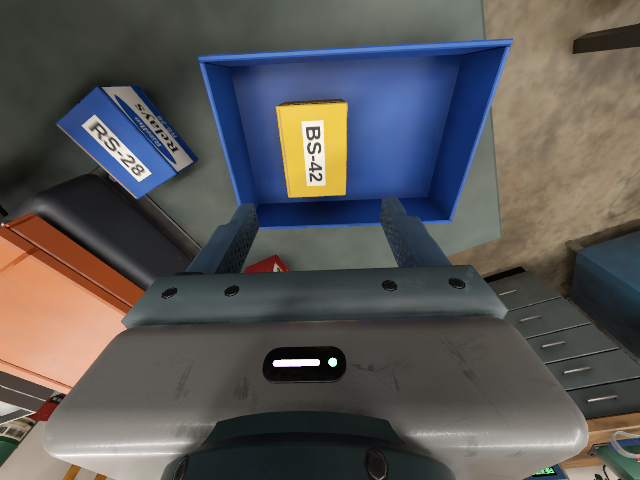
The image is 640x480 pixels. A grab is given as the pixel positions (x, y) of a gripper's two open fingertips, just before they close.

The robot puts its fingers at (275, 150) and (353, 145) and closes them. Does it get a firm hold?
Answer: Yes

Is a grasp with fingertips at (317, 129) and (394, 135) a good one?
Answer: No

